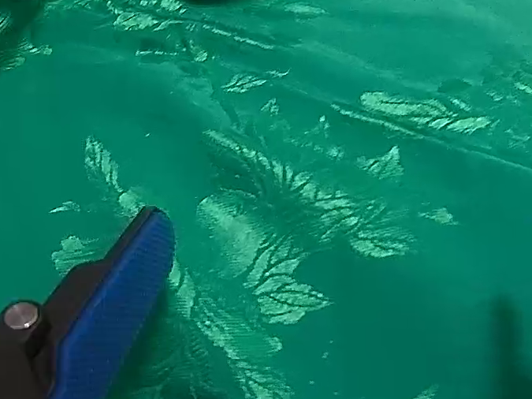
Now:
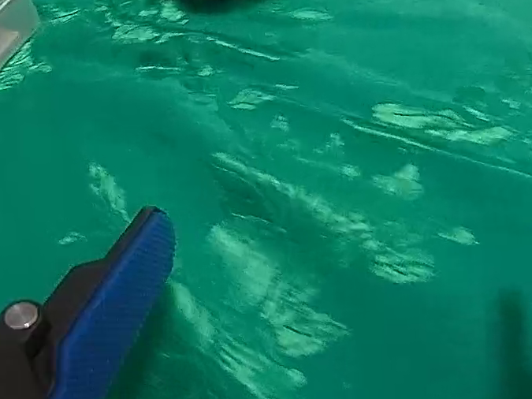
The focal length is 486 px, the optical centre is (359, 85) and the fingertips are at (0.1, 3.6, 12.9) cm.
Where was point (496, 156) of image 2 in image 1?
[478, 144]
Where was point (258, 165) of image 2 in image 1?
[248, 143]
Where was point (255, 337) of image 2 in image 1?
[238, 305]
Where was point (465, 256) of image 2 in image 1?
[445, 235]
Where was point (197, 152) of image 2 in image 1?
[190, 130]
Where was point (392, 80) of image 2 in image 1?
[381, 71]
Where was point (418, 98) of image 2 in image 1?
[405, 88]
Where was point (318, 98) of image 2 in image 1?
[309, 84]
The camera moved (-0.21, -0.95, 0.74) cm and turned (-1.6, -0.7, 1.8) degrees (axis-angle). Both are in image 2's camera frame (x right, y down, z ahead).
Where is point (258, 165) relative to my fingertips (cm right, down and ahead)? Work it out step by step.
Match in image 1: (248, 143)
Lens distortion: small
Without the rotation = (248, 143) rotated by (1.6, 0.7, -1.8) degrees = (256, 132)
Disparity in y = 132 - 165 = -33 px
Pixels from centre = 132 - 85 = 47 px
Depth = (focal length × move down - pixels from centre × move ahead) / disparity = (486 × (-0.95) - 47 × 0.74) / (-33) = (-461.7 - 34.78) / (-33) = -496.48 / (-33) = 15.0 cm
Right of the camera = (x - centre x) × depth / focal length = (258 - 359) × 15.0 / 486 = -3.1 cm
Down from the camera = (y - centre y) × depth / focal length = (165 - 85) × 15.0 / 486 = 2.5 cm
Offset = (right, down, depth) - fingertips = (-3.1, 2.5, 15.0) - (0.1, 3.6, 12.9) = (-3.2, -1.1, 2.1) cm
Between the fingers? no
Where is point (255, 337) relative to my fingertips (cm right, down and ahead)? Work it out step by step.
Match in image 1: (238, 305)
Lens distortion: too large to triangulate
Estimated depth ≈ 11.5 cm
Right of the camera ≈ -2.8 cm
Down from the camera ≈ 6.7 cm
Offset = (right, down, depth) - fingertips = (-2.8, 6.7, 11.5) - (0.1, 3.6, 12.9) = (-2.9, 3.1, -1.4) cm
Between the fingers? no
